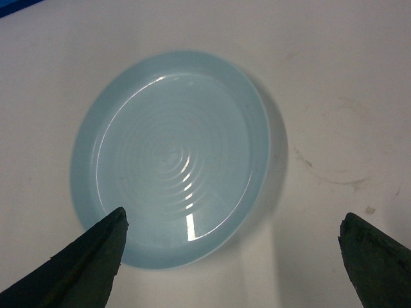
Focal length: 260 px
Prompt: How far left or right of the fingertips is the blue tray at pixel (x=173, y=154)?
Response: I'd say 4 centimeters left.

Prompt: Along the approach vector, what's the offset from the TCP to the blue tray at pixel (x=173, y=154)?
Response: Approx. 12 centimeters.

